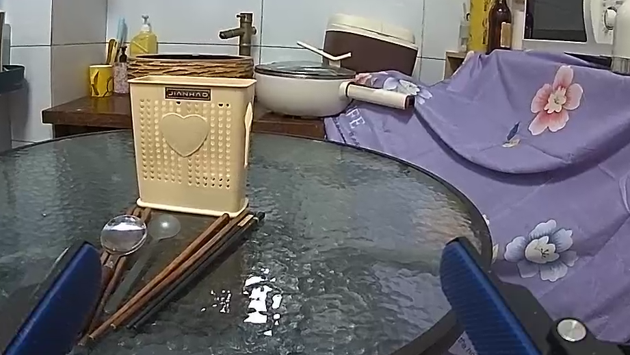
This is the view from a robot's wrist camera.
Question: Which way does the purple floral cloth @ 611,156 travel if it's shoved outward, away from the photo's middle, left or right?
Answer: right

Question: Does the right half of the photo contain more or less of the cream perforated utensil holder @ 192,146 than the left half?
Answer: less

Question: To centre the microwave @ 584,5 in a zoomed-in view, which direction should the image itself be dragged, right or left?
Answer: left

